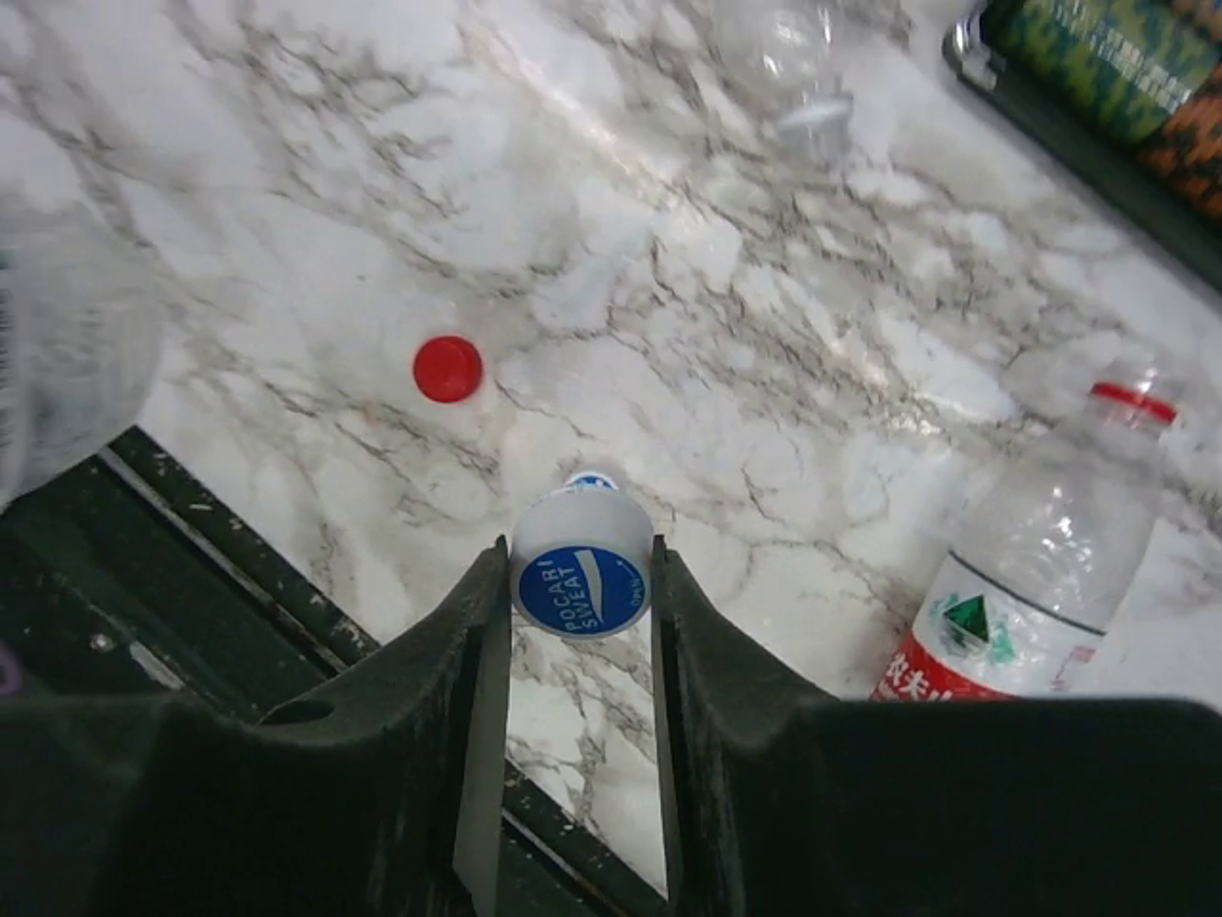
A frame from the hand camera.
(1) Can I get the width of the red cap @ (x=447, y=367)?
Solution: 0.032 metres
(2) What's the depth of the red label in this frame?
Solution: 0.316 metres
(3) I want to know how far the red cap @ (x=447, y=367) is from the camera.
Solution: 0.352 metres
